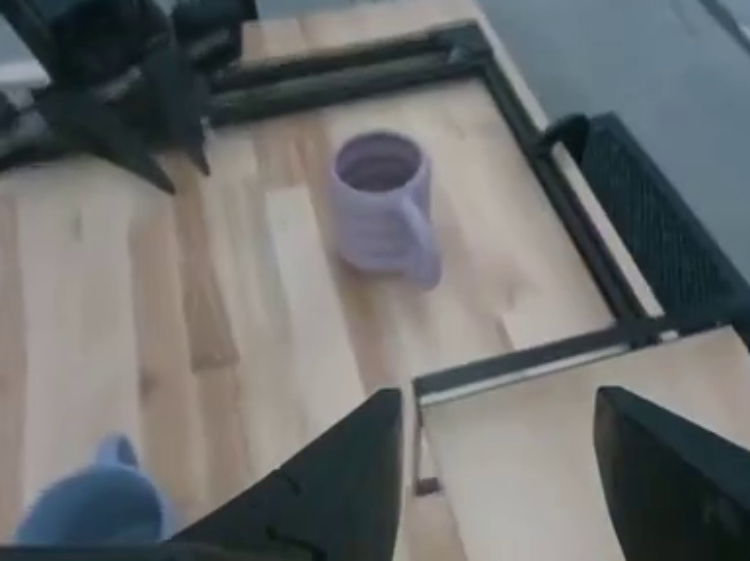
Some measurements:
The side of the image the light blue mug must move toward to reach the handle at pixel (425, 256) is the right.
In image terms, the vertical direction the light blue mug must move to reach the handle is up.
